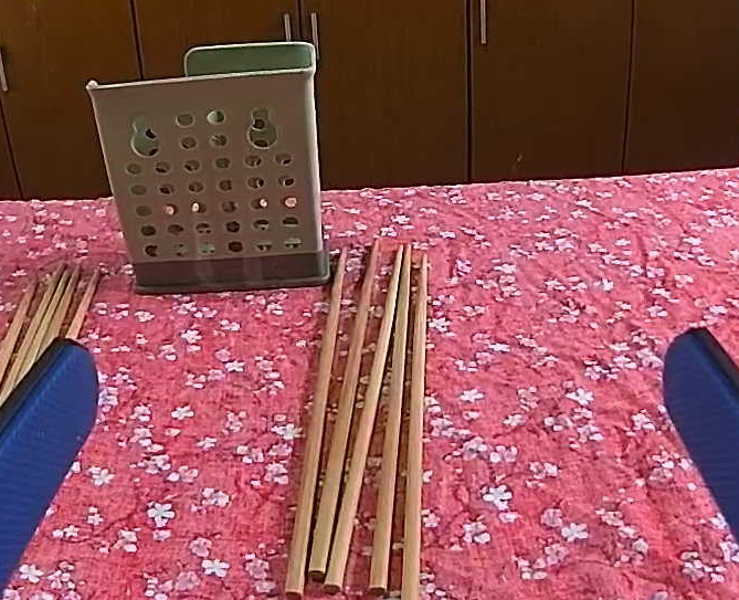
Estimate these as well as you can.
How far away from the viewer does the spot at (565,462) sit, in cm?
approximately 30.0 centimeters
Which is nearer in depth, the spot at (508,395) or the spot at (39,114)?
the spot at (508,395)
Any idea how far the spot at (4,41) is from the spot at (298,366), in cm?
approximately 141.1 centimeters
